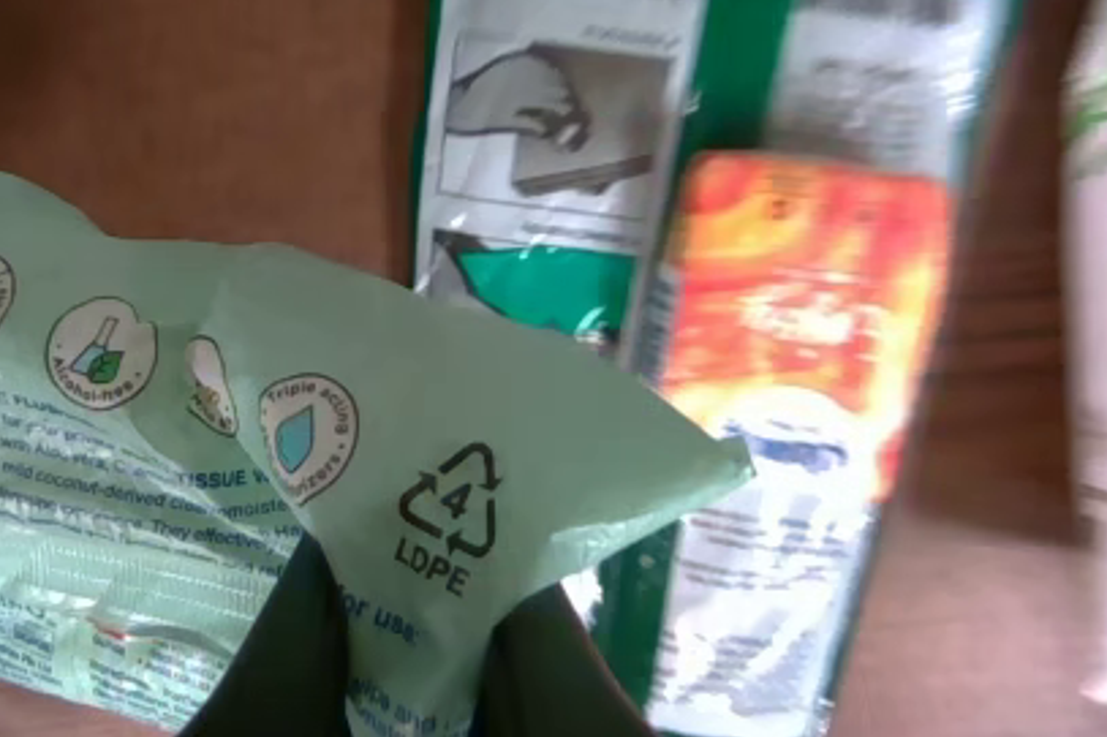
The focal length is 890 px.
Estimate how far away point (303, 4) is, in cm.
23.0
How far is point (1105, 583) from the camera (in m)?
0.204
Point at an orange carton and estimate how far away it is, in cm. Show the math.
Location: (809, 251)
Edge pixels: (761, 461), (830, 164)
Span in pixels = √((830 − 761)² + (461 − 164)²) = 305 px
Real span ≈ 7.0 cm
Depth = focal length × real span ÷ span in pixels = 890 × 7.0 ÷ 305 = 20.4 cm
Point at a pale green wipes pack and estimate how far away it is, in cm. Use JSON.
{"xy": [131, 403], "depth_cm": 9.9}
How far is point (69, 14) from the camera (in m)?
0.235
